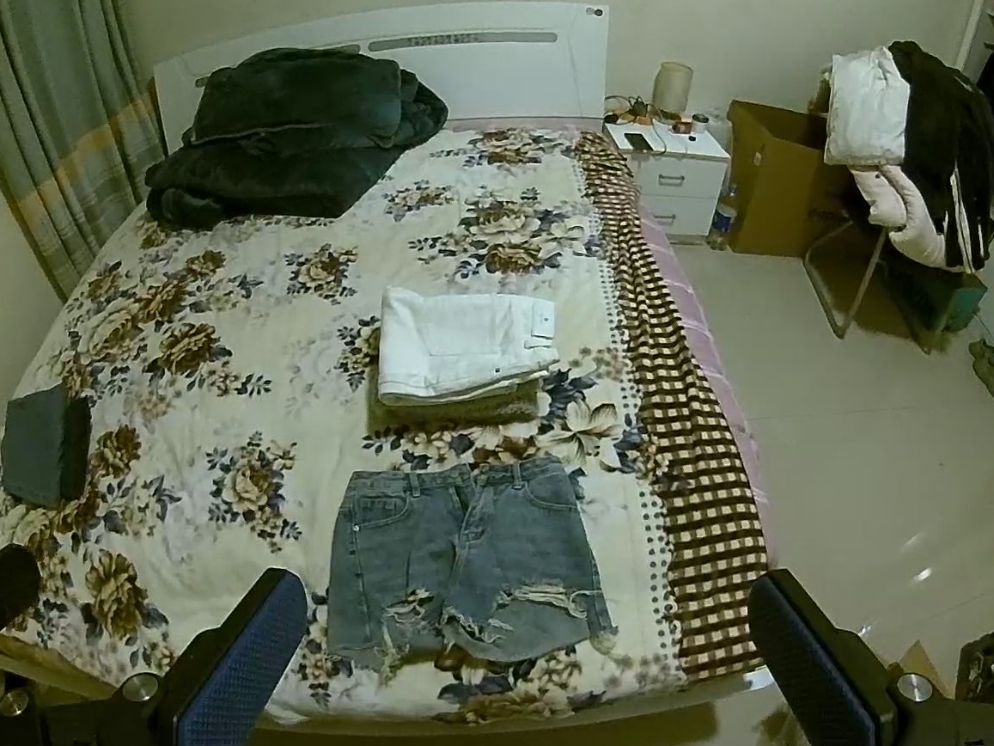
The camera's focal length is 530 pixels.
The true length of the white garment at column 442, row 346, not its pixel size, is 31.8 centimeters.
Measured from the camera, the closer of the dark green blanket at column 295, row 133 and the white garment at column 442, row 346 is the white garment.
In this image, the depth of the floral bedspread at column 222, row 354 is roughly 109.5 centimeters.
